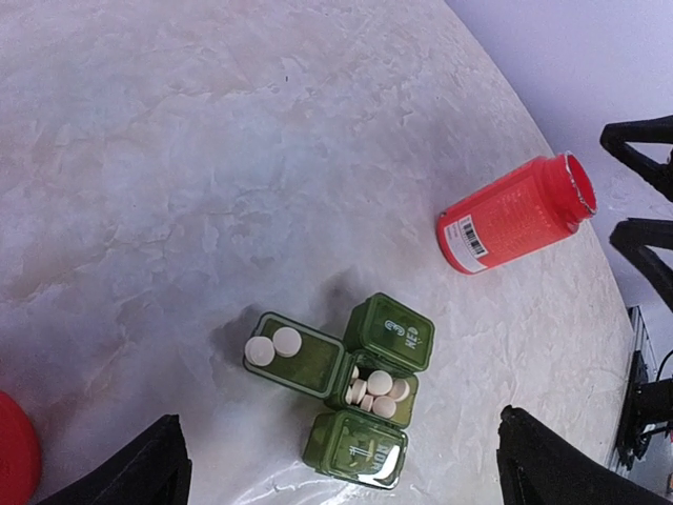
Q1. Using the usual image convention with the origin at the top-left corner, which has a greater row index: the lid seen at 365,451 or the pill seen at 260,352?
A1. The lid

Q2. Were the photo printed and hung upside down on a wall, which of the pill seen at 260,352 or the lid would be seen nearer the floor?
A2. The pill

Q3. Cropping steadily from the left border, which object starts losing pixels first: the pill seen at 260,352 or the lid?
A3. The pill

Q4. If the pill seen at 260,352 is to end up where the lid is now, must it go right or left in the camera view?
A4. Right

